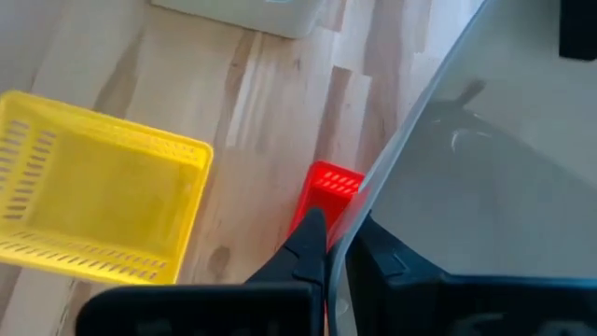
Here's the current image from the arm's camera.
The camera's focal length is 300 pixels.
(1) How far back from the lens is the spot at pixel (42, 18) (inches)? Digits only.
Solution: 10.8
(2) How far away from the viewer does the spot at pixel (199, 56) sit (inches)? Digits only.
Solution: 11.7
(3) Need depth of the spot at pixel (45, 184) from the camera. Use inches. Digits only.
Solution: 10.0
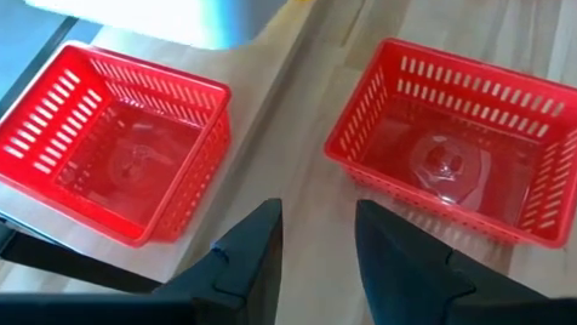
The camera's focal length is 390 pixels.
(4) How far back from the lens is the spot at pixel (394, 172) (inches)? Digits only.
Solution: 12.4
(5) How far away from the viewer does the spot at pixel (13, 166) sit (inches)? Digits only.
Solution: 11.1
(6) Need depth of the spot at pixel (26, 75) from the camera. Use inches. Digits only.
Solution: 63.0
